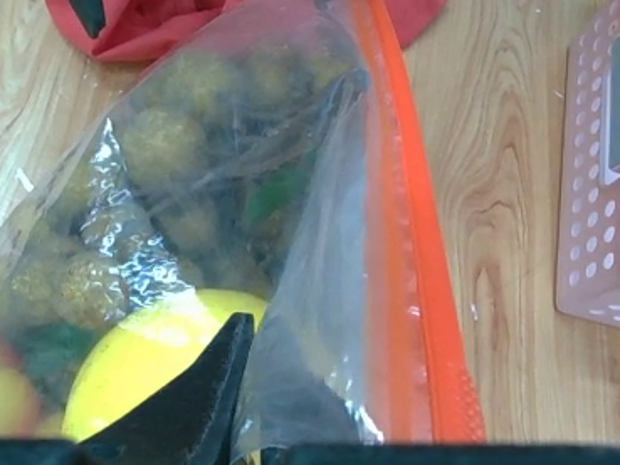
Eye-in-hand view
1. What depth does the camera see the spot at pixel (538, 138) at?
I'd say 16.5 in.
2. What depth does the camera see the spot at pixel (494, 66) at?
I'd say 16.9 in.
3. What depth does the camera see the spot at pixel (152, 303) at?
I'd say 6.6 in.
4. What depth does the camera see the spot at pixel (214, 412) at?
I'd say 3.5 in.
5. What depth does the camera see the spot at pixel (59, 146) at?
I'd say 13.5 in.
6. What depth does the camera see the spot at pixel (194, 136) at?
I'd say 7.4 in.
